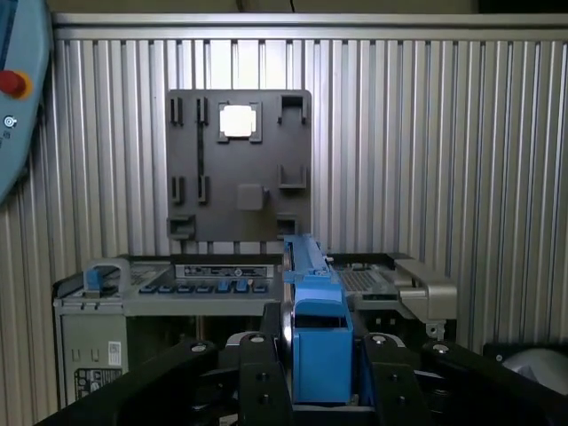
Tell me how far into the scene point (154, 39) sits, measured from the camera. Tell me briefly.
In camera coordinates, point (154, 39) has a depth of 49.4 cm.

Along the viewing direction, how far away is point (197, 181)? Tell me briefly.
From the lens, point (197, 181) is about 50.2 cm away.

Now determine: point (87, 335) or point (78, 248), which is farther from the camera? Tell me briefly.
Of point (87, 335) and point (78, 248), the one farther from the camera is point (78, 248).

